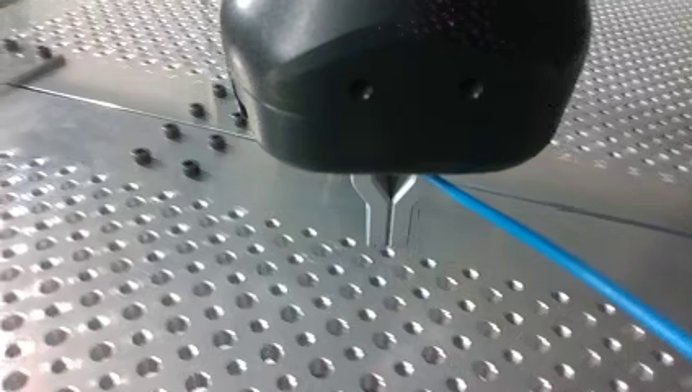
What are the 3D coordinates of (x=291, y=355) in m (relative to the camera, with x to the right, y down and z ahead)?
(-0.023, 0.056, 0.193)

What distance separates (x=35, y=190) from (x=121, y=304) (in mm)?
99

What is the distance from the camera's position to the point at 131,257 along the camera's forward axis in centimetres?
22.6

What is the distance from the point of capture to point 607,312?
221 mm

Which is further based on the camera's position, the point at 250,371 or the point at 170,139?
the point at 170,139

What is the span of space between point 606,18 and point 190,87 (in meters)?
0.451

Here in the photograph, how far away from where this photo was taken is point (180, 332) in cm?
19.7

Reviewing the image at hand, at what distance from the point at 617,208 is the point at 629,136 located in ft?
0.300

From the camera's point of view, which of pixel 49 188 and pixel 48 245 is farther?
pixel 49 188

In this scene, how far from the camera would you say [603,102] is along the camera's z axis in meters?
0.383

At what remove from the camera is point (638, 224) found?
27.0cm

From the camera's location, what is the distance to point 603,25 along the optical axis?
0.525m

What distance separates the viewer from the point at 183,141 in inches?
11.87

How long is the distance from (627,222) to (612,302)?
6.5cm

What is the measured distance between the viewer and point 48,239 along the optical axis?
231mm

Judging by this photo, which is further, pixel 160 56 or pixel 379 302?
pixel 160 56

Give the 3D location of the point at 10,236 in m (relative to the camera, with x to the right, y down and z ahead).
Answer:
(-0.158, 0.011, 0.231)
